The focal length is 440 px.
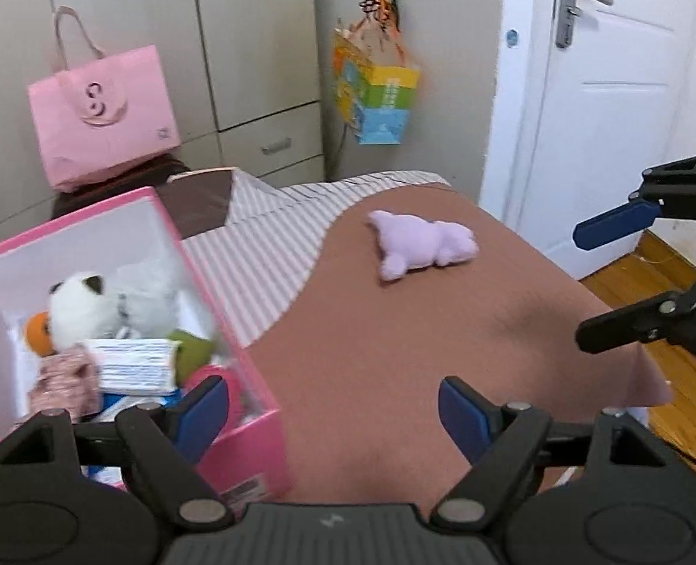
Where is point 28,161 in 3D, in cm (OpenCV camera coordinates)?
(-76.1, -29.2, 82.2)

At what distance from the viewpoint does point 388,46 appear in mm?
875

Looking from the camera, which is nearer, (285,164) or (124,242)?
(124,242)

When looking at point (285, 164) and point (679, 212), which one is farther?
point (285, 164)

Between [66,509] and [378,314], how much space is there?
0.367 m

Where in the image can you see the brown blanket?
[412,359]

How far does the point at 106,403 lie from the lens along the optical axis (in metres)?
0.296

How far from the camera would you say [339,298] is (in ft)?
1.404

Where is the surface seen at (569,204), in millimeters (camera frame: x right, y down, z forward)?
(599, -207, 1070)

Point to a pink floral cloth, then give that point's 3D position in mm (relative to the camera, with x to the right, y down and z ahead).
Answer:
(67,383), at (-190, 69, 251)

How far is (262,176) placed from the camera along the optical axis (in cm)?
131.2

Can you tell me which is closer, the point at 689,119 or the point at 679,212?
the point at 679,212

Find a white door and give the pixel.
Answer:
[602, 94]

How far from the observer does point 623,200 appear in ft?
3.990

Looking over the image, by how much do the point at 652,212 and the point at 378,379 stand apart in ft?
0.797

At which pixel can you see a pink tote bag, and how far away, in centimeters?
(105, 117), 80.4 centimeters

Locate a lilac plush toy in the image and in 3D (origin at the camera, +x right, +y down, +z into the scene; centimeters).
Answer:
(421, 243), at (7.4, -3.9, 43.7)

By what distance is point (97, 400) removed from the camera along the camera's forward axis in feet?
0.930

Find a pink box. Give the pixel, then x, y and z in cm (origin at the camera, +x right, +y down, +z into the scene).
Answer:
(229, 451), at (-5.9, 8.5, 20.6)

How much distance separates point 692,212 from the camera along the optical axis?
0.601ft

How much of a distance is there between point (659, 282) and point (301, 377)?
5.186 feet

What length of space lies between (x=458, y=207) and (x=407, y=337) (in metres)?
0.243

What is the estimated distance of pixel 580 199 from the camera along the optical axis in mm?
1083
